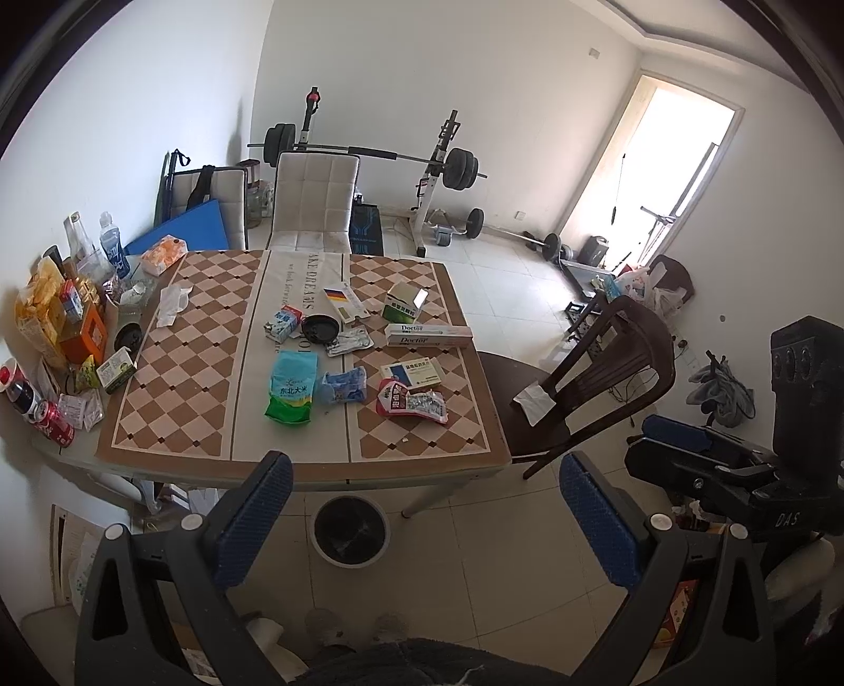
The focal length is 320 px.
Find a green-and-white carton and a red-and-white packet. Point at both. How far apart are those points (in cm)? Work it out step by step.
Green-and-white carton: at (404, 302), depth ~ 71.6 cm
Red-and-white packet: at (412, 403), depth ~ 59.8 cm
Difference across the image ~ 21.2 cm
Depth difference = 71.6 - 59.8 = 11.8 cm
Distance = sqrt(difference across the image**2 + depth difference**2) = sqrt(21.2**2 + 11.8**2) = 24.3 cm
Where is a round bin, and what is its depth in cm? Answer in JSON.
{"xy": [350, 531], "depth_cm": 98.0}
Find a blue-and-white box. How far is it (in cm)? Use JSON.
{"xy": [414, 372], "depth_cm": 66.9}
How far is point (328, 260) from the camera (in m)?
0.86
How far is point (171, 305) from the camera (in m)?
0.59
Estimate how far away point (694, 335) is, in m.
1.61
